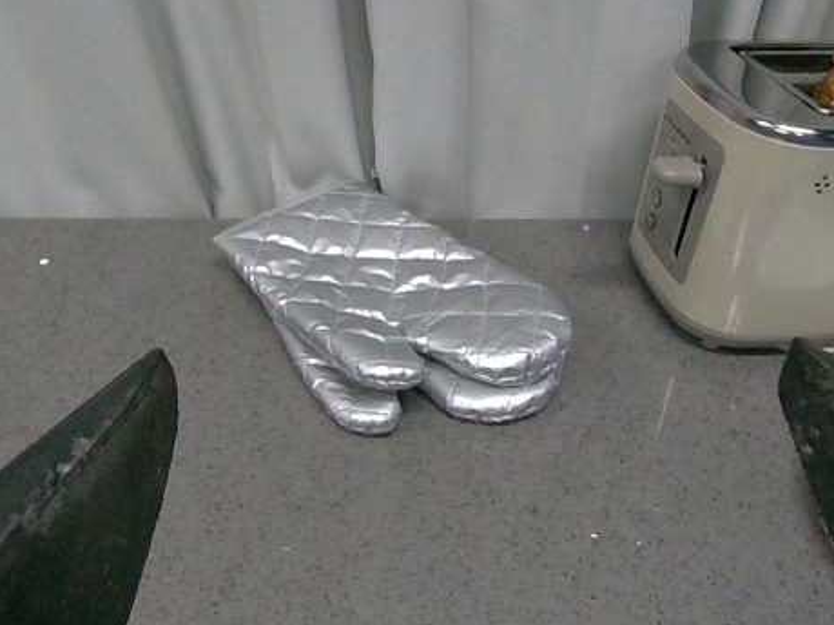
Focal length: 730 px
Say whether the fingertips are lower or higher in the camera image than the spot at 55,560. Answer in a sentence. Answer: The fingertips are higher in the camera image.
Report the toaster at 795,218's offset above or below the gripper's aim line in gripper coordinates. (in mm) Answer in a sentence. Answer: For the arm to point straight at the toaster at 795,218, its up/down shift in the end effector's frame is 151 mm down.
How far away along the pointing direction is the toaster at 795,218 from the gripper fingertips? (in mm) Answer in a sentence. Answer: The axial distance from the jaws to the toaster at 795,218 is 318 mm.
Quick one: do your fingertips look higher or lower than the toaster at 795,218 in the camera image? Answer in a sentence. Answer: In the camera image, the fingertips appear lower than the toaster at 795,218.
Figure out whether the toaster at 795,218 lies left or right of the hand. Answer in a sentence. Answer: To center on the toaster at 795,218, the arm must translate right.
